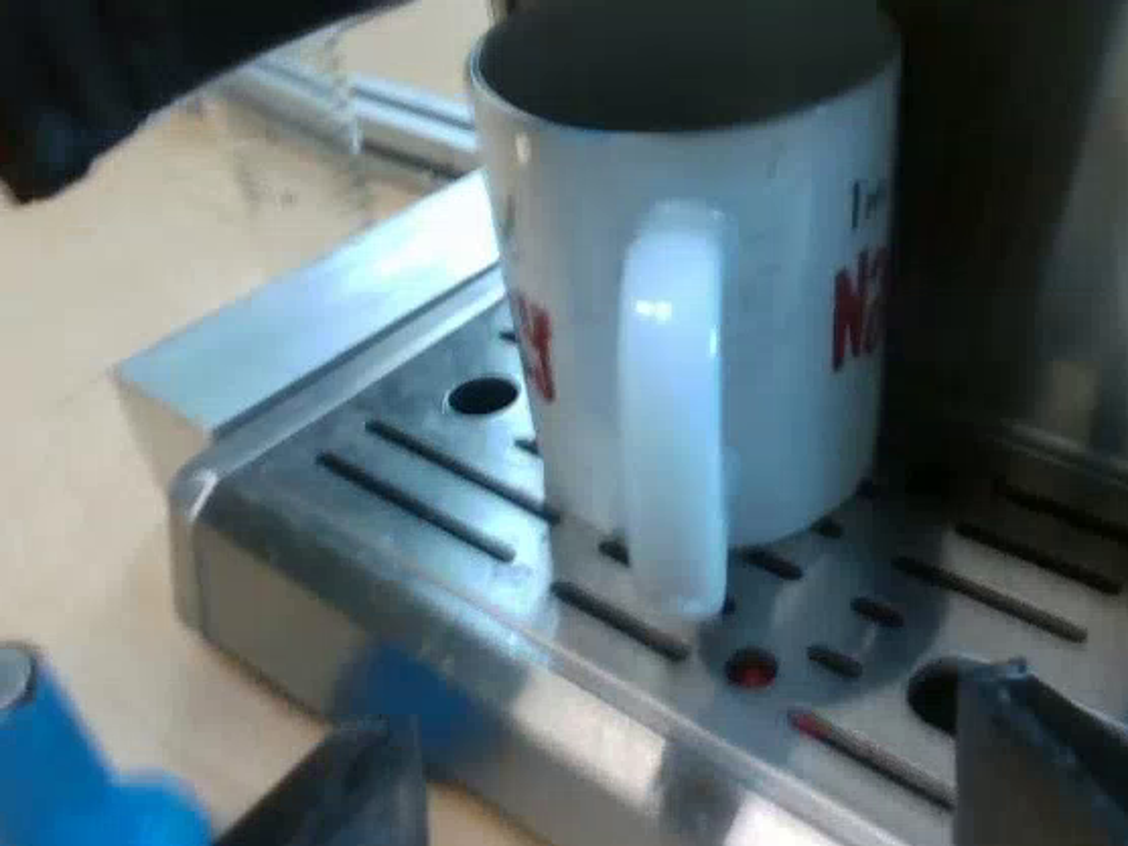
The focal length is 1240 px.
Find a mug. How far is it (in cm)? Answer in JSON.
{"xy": [686, 157], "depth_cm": 20.8}
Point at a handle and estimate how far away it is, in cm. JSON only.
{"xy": [674, 268], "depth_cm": 19.9}
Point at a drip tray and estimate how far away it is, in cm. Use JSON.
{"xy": [745, 769], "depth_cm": 23.1}
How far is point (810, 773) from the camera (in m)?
0.228
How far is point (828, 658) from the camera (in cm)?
25.0
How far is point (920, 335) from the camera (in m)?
0.291
